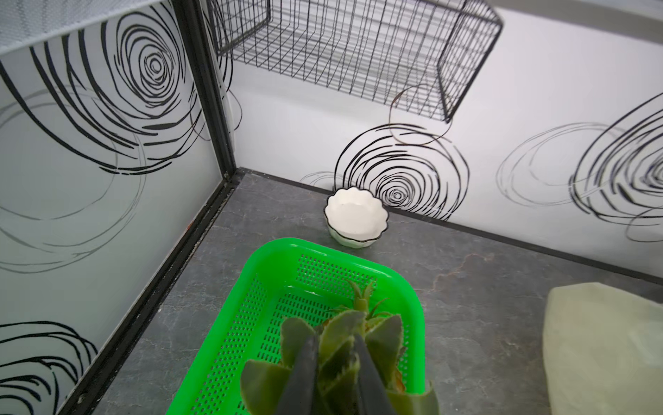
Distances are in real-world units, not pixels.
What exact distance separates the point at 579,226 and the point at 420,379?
557 mm

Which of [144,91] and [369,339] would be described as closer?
[369,339]

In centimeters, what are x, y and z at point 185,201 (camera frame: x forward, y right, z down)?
(49.7, -30.8, -1.2)

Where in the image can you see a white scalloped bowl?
[355, 220]

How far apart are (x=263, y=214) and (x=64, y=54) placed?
1.119 feet

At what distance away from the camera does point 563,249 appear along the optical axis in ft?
1.96

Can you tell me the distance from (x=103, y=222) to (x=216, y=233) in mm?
170

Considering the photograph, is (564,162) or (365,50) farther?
(564,162)

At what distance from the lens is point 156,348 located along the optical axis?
34.4 centimetres

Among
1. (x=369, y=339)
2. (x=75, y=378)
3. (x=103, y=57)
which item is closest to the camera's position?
(x=369, y=339)

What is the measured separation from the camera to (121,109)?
32.9 cm

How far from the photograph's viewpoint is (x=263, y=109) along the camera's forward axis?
0.52 m

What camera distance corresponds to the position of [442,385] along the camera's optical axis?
0.37 meters

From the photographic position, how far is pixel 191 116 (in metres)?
0.47

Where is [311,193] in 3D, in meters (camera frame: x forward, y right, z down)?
(0.576, -0.050, -0.032)

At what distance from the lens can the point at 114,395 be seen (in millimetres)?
307

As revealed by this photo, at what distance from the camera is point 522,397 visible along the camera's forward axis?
0.37 m

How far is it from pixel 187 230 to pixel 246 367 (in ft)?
1.65
